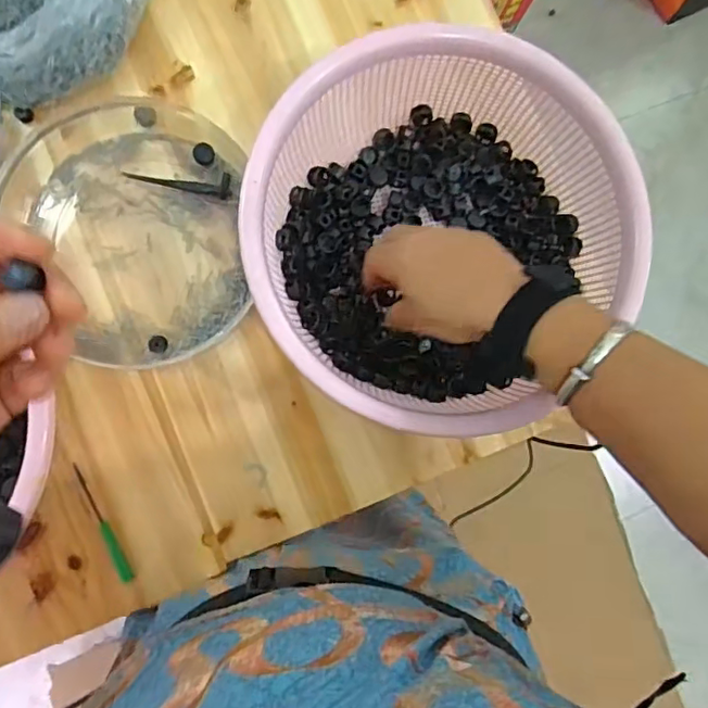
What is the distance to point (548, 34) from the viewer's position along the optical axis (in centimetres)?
143.1

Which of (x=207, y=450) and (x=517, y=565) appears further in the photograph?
(x=517, y=565)

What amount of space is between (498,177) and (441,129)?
61mm

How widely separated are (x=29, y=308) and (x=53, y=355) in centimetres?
2.2

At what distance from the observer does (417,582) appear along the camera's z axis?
0.43 m

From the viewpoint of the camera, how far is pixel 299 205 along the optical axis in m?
0.49

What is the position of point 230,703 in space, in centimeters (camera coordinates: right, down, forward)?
(-4.6, 12.9, 23.0)

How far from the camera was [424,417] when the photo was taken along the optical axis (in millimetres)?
423

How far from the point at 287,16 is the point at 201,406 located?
33.6 centimetres

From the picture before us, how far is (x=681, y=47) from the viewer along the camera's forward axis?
1.33 metres

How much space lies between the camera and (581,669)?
1.50 m

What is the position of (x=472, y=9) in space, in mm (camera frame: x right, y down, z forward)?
(104, -301, 544)

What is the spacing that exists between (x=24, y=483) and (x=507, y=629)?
33.3 cm

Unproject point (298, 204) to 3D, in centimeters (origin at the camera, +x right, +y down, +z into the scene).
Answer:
(-4.4, -11.6, 48.4)

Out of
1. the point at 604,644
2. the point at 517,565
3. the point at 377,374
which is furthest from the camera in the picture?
the point at 517,565

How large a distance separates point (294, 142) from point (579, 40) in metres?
1.24

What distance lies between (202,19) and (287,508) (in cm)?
41.0

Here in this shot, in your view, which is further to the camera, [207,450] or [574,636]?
[574,636]

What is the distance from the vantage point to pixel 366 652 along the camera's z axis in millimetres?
279

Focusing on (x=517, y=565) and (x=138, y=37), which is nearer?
(x=138, y=37)

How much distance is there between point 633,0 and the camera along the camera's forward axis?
1359 mm

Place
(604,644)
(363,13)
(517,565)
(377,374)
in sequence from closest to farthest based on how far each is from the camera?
(377,374) → (363,13) → (604,644) → (517,565)

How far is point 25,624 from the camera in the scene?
472mm
